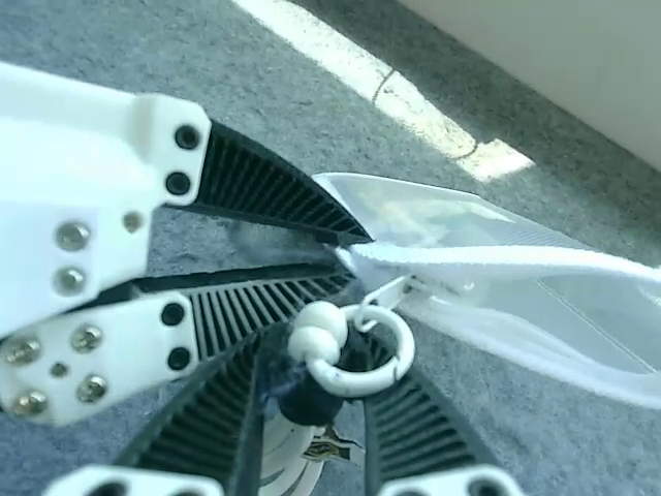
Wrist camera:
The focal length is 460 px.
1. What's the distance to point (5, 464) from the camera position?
About 20 centimetres
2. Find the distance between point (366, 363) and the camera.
About 10 centimetres
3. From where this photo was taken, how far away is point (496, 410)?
About 27 centimetres
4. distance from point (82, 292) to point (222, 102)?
About 28 centimetres
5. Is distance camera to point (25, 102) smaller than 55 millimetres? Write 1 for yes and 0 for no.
0
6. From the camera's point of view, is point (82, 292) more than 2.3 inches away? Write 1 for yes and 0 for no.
1
